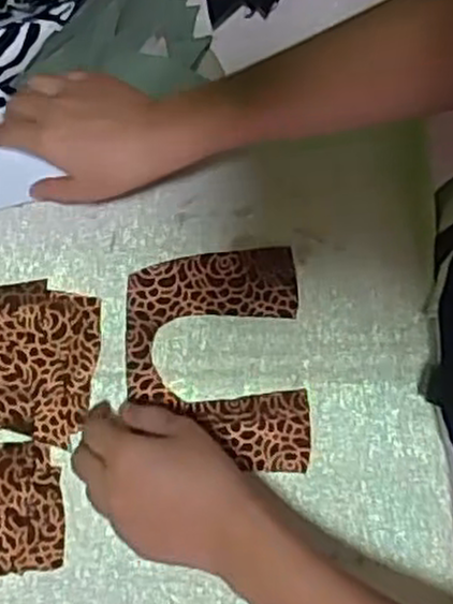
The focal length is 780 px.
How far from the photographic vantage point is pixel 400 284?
1.871 feet

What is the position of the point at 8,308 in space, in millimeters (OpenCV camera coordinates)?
(-152, 3, 546)

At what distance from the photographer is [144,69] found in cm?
53.9

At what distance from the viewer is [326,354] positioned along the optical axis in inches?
22.22

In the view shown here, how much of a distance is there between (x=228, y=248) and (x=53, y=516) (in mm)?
212

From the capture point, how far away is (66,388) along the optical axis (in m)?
0.549

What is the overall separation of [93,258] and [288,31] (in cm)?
23.2

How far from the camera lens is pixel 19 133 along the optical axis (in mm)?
491

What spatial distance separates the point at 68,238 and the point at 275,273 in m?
0.150

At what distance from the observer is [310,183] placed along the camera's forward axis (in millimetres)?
578

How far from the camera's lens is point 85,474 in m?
0.496

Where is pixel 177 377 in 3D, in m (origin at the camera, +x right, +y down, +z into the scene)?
(-0.034, 0.048, 0.557)

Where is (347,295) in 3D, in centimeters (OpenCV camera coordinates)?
(8.4, -0.7, 56.8)

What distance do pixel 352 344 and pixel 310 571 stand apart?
17.8 cm

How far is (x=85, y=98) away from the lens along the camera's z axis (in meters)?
0.481

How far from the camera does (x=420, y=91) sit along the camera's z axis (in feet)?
1.386

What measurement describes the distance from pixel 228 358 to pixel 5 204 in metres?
0.193
